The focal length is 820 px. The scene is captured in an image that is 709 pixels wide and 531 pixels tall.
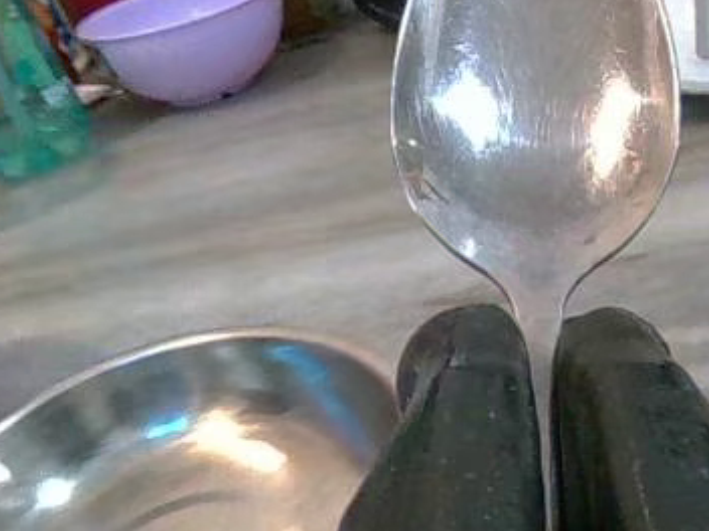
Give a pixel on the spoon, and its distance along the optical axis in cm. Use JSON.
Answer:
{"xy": [534, 71], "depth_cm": 11.5}

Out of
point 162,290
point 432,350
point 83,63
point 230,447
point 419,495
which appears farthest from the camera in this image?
point 83,63

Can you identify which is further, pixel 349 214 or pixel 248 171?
pixel 248 171

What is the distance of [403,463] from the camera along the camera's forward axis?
0.219 feet

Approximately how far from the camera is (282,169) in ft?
1.481

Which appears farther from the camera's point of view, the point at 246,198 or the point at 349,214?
the point at 246,198

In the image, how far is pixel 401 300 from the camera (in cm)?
31.4

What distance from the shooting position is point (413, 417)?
0.074m

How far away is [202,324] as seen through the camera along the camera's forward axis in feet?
1.112

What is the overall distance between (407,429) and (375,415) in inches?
6.37

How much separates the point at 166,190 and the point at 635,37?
0.384 meters

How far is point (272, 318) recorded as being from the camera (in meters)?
0.329

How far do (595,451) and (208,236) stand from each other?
0.355m

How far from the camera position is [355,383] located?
24.0 centimetres

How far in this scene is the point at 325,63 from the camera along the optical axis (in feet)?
1.919

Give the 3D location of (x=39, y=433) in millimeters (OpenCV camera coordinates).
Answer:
(-95, 52, 260)

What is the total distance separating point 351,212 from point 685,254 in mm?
160

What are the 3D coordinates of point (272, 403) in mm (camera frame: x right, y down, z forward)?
(-25, 43, 255)
